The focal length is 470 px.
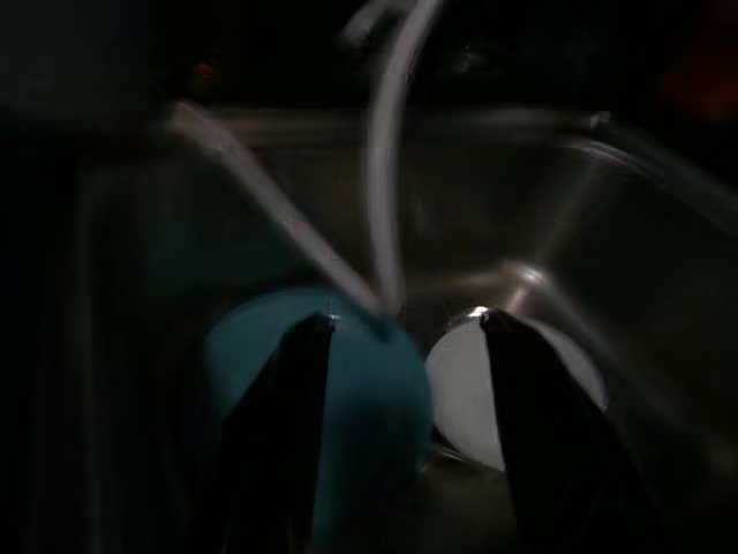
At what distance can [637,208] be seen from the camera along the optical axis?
470 mm

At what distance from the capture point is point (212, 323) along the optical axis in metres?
0.420

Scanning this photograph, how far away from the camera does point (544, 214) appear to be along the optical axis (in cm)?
53.1

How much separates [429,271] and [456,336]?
86 mm

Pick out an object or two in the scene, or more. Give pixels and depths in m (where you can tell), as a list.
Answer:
- plate (468, 381)
- bowl (369, 392): 0.405 m

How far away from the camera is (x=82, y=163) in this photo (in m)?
0.292

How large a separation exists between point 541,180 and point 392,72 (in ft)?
0.989

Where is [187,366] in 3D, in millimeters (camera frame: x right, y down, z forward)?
(-156, 76, 397)

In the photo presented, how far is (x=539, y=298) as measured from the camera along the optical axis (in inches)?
21.74

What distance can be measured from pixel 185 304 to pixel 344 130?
0.196m

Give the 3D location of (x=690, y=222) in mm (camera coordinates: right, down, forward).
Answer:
(298, -51, 435)

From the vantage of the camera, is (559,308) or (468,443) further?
(559,308)

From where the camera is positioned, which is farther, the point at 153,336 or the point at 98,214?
the point at 153,336

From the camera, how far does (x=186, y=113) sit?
32.6 cm

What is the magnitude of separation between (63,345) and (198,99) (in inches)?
7.84

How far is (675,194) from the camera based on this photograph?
44.4cm

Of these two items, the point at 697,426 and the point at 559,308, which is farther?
the point at 559,308

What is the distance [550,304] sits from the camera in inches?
21.47
